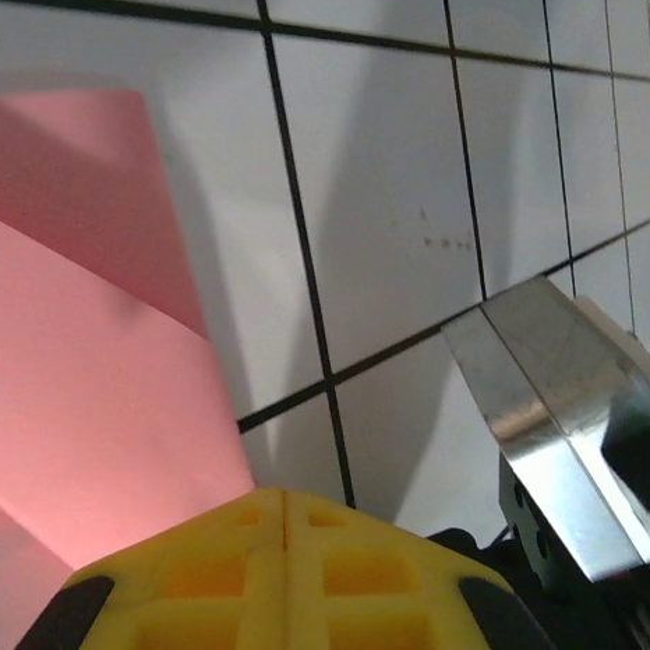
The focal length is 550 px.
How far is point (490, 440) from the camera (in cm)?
23.1
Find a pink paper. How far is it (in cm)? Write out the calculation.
Location: (38, 350)
Edges: (39, 95), (39, 597)
Size in pixels = 597 - 95 = 502 px
Real size ≈ 9.8 cm
Distance = focal length × real size / size in pixels = 550 × 9.8 / 502 = 10.7 cm
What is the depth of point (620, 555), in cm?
8.6
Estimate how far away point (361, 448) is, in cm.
17.3
